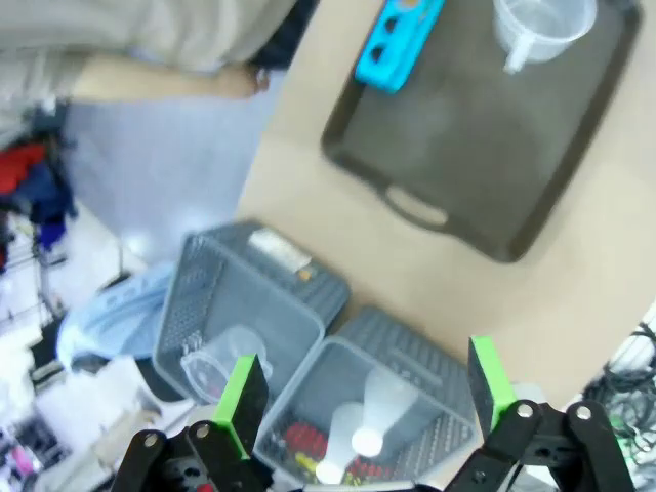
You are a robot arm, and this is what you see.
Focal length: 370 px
Roughly how far is the tray at column 493, row 154 from the surface at column 560, row 344 in the actual scene? Use centimeters. Digits only.
Answer: 27.7
Of the surface at column 555, row 98 and the surface at column 104, row 339, which one is farther from the camera?
Answer: surface at column 104, row 339
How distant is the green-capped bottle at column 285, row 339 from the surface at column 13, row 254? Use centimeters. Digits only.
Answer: Not in view
From the flasks at column 370, row 410, how far is the surface at column 127, row 342? Use centimeters. Digits only.
Answer: 126.7
Give me the depth of the surface at column 612, row 354. Use centimeters. Digits only.
Answer: 40.8
